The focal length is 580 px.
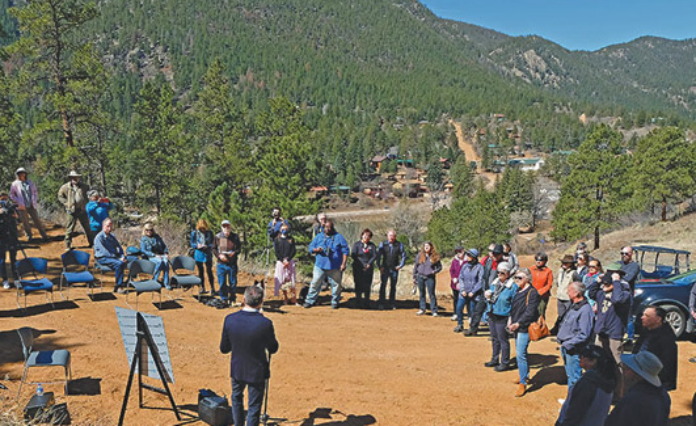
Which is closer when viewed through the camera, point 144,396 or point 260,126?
point 144,396

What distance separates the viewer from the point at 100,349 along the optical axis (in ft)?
27.5

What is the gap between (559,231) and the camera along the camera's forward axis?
131ft

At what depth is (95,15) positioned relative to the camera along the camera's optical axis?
82.1 ft

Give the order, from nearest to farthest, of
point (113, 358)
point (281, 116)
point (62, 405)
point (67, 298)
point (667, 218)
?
point (62, 405) → point (113, 358) → point (67, 298) → point (281, 116) → point (667, 218)

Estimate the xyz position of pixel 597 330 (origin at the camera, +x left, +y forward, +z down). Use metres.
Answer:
(-3.11, 7.47, 1.50)

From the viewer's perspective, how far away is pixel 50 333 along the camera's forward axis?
8790mm

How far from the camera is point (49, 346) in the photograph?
325 inches

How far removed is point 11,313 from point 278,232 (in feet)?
18.0

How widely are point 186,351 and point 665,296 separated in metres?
9.24

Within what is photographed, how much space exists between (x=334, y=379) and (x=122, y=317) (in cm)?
341

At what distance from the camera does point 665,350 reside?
6.73 meters

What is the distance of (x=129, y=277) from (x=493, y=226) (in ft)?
163

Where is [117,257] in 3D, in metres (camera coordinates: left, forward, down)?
(4.70, 11.57, 0.91)

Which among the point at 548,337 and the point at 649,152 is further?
the point at 649,152

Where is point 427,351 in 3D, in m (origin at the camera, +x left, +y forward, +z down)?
(-1.41, 10.30, 2.48)

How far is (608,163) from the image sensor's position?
38736 millimetres

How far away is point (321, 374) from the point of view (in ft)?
28.1

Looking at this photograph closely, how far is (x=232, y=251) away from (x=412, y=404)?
5.97 meters

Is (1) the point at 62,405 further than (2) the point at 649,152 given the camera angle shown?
No

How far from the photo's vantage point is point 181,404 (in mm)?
6990

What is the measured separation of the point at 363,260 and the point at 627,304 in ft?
18.3

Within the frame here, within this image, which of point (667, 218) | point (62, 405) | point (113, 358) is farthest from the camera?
point (667, 218)
